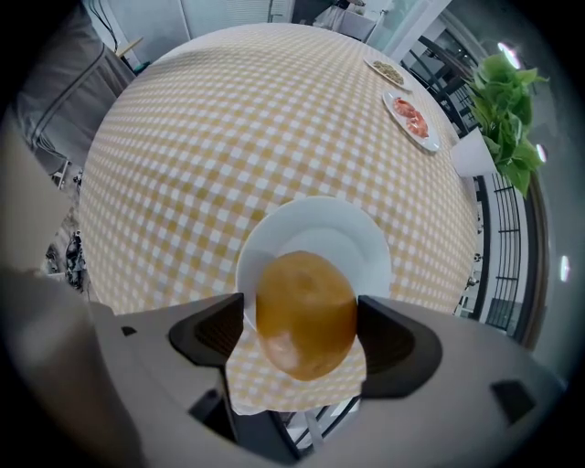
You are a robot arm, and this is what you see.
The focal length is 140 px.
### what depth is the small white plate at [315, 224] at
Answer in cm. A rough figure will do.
13

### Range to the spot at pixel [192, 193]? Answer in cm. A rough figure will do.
12

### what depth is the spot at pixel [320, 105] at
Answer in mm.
143

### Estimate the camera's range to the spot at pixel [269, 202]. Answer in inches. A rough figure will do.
5

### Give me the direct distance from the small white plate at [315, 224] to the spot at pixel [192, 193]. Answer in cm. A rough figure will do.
13

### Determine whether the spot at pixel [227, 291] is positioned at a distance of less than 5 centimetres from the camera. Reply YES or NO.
NO

